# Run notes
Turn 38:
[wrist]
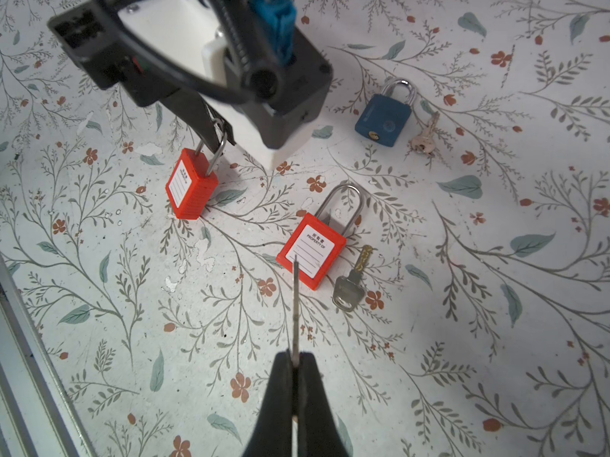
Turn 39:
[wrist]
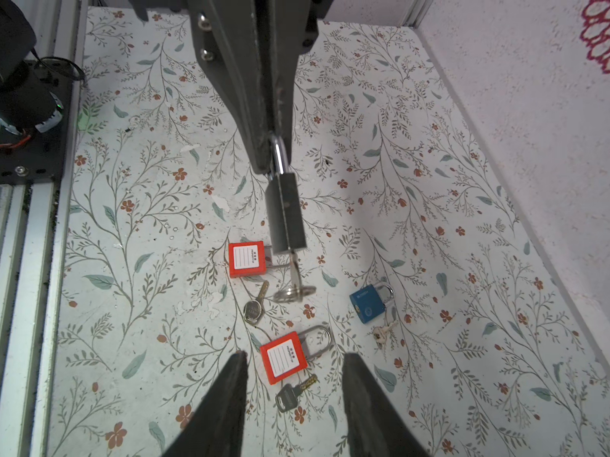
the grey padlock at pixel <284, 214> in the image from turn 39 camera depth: 3.9 in
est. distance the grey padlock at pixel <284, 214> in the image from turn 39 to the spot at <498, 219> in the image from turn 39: 20.2 in
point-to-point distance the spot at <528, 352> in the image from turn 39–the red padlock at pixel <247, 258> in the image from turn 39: 16.6 in
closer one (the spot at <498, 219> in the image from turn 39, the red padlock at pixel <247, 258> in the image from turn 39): the red padlock at pixel <247, 258> in the image from turn 39
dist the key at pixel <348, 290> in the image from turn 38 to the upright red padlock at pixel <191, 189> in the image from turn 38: 6.0 in
